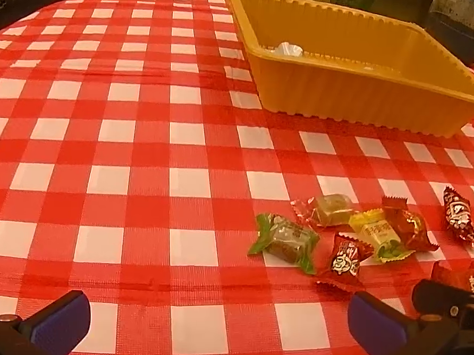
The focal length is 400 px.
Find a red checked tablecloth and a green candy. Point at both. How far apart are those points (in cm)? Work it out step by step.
Red checked tablecloth: at (103, 180), depth: about 26.1 cm
Green candy: at (283, 236), depth: about 22.8 cm
Gap across the image: about 12.1 cm
Depth gap = 26.1 - 22.8 = 3.3 cm
Total distance = sqrt(gap across the image^2 + depth gap^2) = sqrt(12.1^2 + 3.3^2) = 12.5 cm
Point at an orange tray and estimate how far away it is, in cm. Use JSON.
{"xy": [357, 96], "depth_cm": 32.3}
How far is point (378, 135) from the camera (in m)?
0.352
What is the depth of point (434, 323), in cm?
8.7
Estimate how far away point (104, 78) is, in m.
0.351
